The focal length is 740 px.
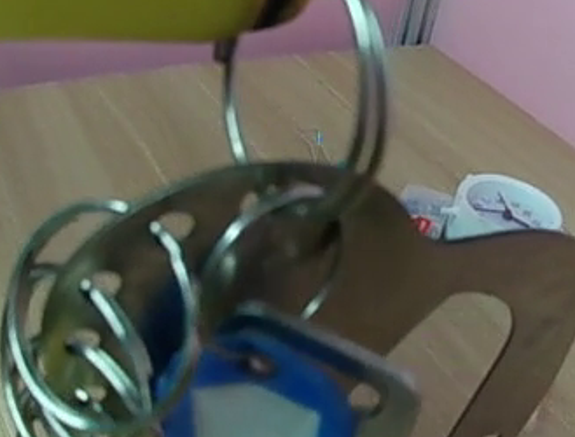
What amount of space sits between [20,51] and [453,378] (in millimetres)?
561

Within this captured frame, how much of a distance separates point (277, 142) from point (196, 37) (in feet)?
1.975

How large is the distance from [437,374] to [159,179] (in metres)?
0.273

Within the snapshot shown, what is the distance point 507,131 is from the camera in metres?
0.751

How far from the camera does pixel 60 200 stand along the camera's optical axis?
54.8cm

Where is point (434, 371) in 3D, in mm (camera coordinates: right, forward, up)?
(92, 454, -97)

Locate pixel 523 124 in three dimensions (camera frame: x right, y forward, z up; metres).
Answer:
(0.255, 0.769, 0.102)

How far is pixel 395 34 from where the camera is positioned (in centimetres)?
96.4

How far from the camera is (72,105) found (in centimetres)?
66.9

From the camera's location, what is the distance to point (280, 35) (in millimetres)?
888

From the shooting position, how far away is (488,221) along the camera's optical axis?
1.761 feet

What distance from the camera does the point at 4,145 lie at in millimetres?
600

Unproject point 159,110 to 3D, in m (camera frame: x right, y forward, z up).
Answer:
(-0.121, 0.681, 0.099)

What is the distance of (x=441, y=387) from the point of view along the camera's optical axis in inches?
17.50

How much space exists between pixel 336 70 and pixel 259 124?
173mm

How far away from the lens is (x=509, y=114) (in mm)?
789
